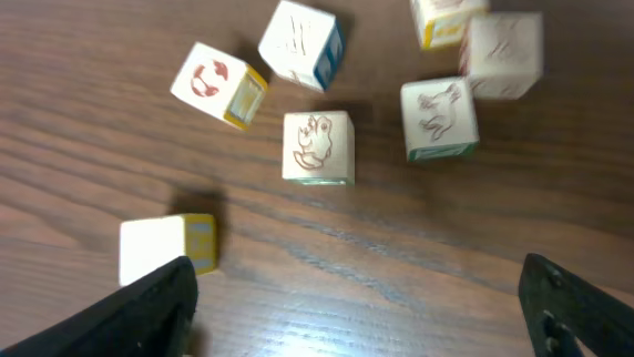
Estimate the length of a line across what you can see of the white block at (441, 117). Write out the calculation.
Actual size ~ 3.0 cm
Endpoints: (404, 123), (473, 113)
Size in pixels = sqrt((473 - 404)**2 + (123 - 113)**2) = 70 px
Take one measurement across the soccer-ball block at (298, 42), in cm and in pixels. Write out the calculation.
Actual size ~ 4.1 cm
Endpoints: (266, 29), (340, 59)
Size in pixels = sqrt((340 - 266)**2 + (59 - 29)**2) = 80 px
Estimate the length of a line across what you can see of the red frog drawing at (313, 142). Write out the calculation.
Actual size ~ 2.3 cm
Endpoints: (310, 169), (316, 119)
Size in pixels = sqrt((316 - 310)**2 + (169 - 119)**2) = 50 px
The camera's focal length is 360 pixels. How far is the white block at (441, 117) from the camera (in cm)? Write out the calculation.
Distance from the camera = focal length * actual size / size in pixels = 360 * 3.0 / 70 = 15.4 cm
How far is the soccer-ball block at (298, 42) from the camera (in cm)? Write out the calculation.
Distance from the camera = focal length * actual size / size in pixels = 360 * 4.1 / 80 = 18.4 cm
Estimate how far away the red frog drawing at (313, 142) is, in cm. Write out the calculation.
Distance from the camera = focal length * actual size / size in pixels = 360 * 2.3 / 50 = 16.6 cm
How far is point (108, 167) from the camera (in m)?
0.210
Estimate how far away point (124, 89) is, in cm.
21.8
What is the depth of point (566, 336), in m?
0.080
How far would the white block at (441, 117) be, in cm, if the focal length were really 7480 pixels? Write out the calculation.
Distance from the camera = focal length * actual size / size in pixels = 7480 * 3.0 / 70 = 320.6 cm
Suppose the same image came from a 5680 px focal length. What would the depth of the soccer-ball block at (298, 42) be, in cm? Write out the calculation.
Distance from the camera = focal length * actual size / size in pixels = 5680 * 4.1 / 80 = 291.1 cm
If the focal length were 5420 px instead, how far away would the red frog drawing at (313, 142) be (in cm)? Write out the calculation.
Distance from the camera = focal length * actual size / size in pixels = 5420 * 2.3 / 50 = 249.3 cm
